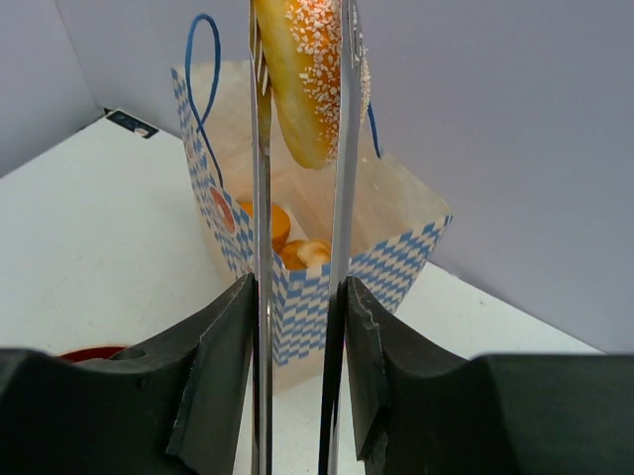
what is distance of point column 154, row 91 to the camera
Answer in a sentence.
Point column 154, row 91 sits 0.690m from the camera.
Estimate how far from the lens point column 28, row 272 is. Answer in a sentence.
From the viewpoint of this photo, point column 28, row 272 is 0.542m away.
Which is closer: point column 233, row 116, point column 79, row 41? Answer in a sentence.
Depth-wise, of point column 233, row 116 and point column 79, row 41, the nearer is point column 233, row 116.
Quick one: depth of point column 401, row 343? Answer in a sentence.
The camera sees point column 401, row 343 at a depth of 0.084m.
